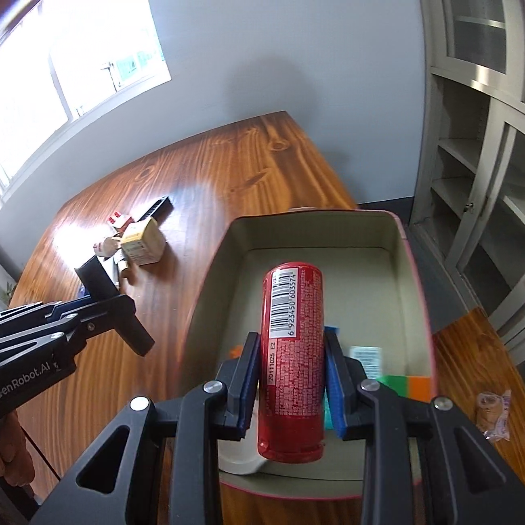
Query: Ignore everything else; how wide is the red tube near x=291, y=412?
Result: 2.6 centimetres
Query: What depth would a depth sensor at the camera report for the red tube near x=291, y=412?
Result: 8.7 centimetres
